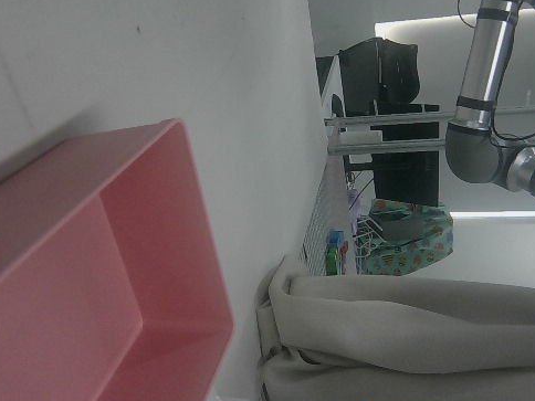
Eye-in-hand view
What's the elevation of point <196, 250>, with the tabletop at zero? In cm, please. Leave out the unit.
8.2
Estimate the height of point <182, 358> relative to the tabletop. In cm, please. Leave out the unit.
6.2
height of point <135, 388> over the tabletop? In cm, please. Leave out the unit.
3.2
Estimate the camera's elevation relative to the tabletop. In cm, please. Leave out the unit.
29.7
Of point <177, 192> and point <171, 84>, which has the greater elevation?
point <177, 192>
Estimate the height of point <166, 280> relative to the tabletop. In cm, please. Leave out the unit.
4.0
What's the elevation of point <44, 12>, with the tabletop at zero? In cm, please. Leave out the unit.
0.0
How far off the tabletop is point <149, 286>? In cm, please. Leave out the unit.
2.0
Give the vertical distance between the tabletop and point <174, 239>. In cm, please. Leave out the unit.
6.2
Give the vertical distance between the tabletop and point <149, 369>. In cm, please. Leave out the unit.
3.4
